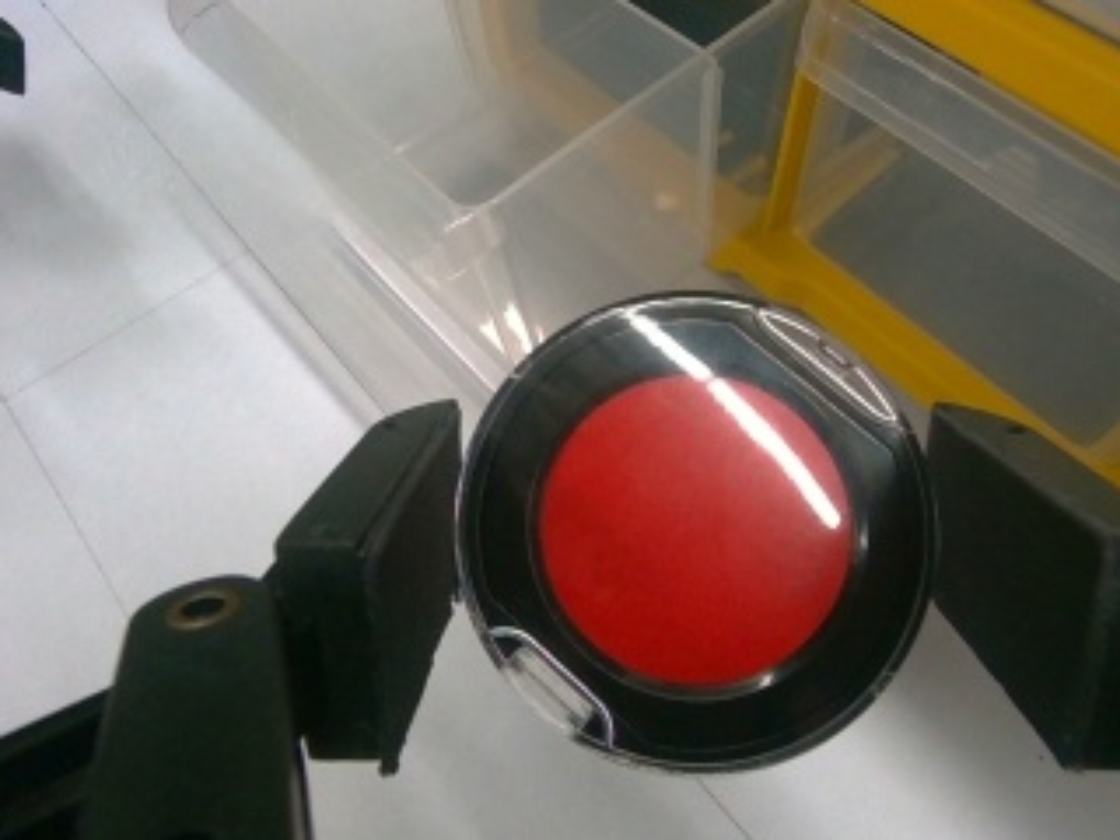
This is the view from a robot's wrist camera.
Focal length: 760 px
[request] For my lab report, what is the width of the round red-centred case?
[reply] That'd be about 51 mm.
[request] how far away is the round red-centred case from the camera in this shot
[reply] Roughly 82 mm.
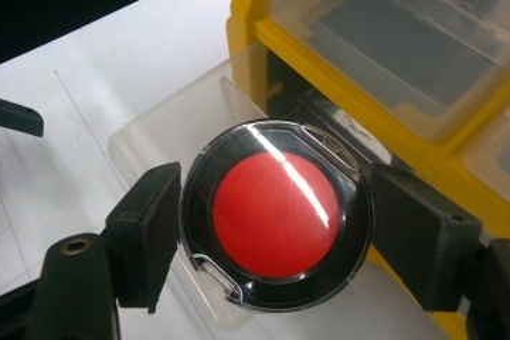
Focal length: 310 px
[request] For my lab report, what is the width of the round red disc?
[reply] That'd be about 33 mm.
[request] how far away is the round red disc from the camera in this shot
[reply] Roughly 82 mm.
